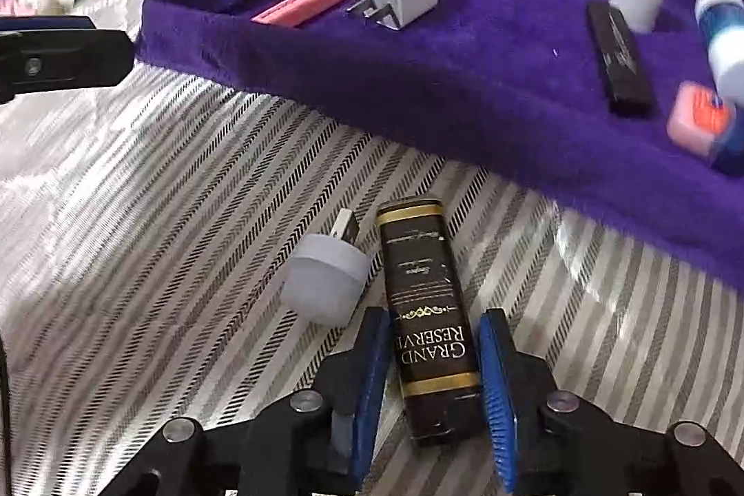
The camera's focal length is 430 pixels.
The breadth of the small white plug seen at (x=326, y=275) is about 2.3 cm.
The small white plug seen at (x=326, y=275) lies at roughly 11.4 cm from the camera.
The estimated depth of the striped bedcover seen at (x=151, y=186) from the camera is 15.5 cm.
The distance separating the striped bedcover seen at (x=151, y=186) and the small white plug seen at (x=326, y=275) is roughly 10.6 cm.
